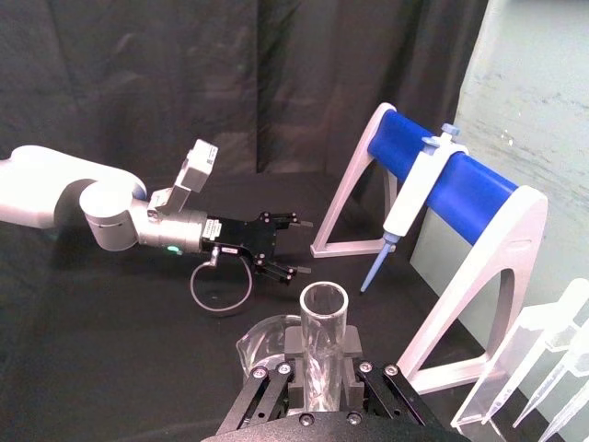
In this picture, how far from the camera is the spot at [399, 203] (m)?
0.423 meters.
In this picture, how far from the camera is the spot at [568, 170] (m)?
0.656 meters.
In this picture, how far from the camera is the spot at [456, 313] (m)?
0.368 meters.
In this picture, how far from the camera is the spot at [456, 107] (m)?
0.862 meters.
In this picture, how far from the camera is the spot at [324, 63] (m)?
0.807 meters.
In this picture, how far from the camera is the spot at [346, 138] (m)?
0.919 meters.
